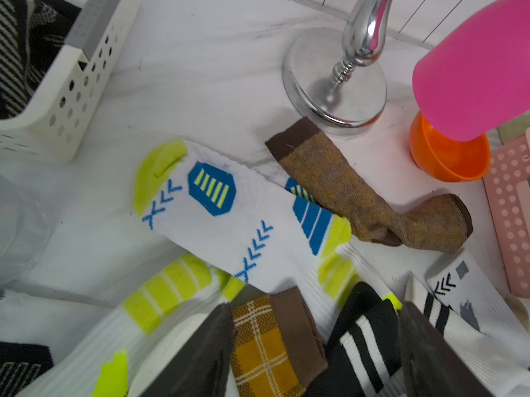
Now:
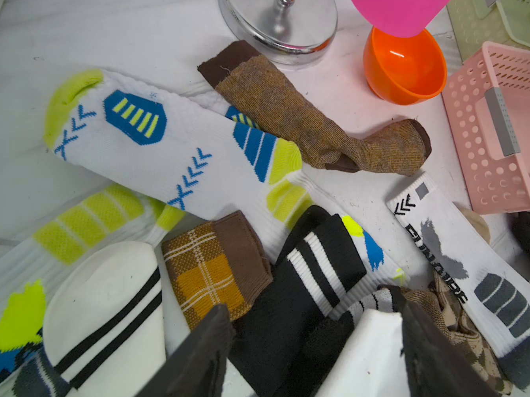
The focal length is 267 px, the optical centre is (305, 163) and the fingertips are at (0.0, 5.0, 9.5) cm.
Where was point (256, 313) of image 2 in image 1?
[309, 396]
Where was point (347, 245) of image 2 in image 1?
[395, 331]
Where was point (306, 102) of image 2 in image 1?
[360, 179]
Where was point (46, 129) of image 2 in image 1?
[135, 195]
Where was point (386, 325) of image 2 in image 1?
out of view
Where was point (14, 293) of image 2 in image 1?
[106, 362]
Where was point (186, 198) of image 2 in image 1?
[250, 271]
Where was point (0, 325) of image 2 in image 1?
[94, 394]
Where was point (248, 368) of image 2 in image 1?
out of view
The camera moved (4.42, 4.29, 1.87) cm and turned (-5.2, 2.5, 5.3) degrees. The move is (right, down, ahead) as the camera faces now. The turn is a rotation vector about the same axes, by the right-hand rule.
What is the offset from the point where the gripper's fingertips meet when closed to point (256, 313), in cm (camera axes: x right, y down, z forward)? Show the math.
In image 1: (309, 396)
Lens distortion: small
Corrected for the turn = (309, 396) rotated by (5.2, -2.5, -5.3) degrees = (316, 355)
Shift in x = 316 - 256 = 60 px
Pixels from centre = 316 - 305 = 11 px
Depth = (focal length × move right - pixels from centre × move ahead) / shift = (267 × 4.42 - 11 × 1.87) / 60 = (1180.14 - 20.57) / 60 = 1159.57 / 60 = 19.3 cm
Right of the camera ≈ -3.6 cm
Down from the camera ≈ 10.2 cm
From the fingertips = (right, down, depth) - fingertips = (-3.6, 10.2, 19.3) - (0.0, 5.0, 9.5) = (-3.6, 5.2, 9.8) cm
If I closed now, would that point be between the fingertips? no
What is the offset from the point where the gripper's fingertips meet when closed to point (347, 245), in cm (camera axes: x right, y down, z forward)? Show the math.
In image 1: (395, 331)
Lens distortion: small
Corrected for the turn = (395, 331) rotated by (5.2, -2.5, -5.3) degrees = (391, 289)
Shift in x = 391 - 347 = 44 px
Pixels from centre = 391 - 305 = 86 px
Depth = (focal length × move right - pixels from centre × move ahead) / shift = (267 × 4.42 - 86 × 1.87) / 44 = (1180.14 - 160.82) / 44 = 1019.32 / 44 = 23.2 cm
Right of the camera ≈ 3.6 cm
Down from the camera ≈ 6.7 cm
From the fingertips = (right, down, depth) - fingertips = (3.6, 6.7, 23.2) - (0.0, 5.0, 9.5) = (3.6, 1.7, 13.7) cm
If I closed now, would that point be between the fingertips? no
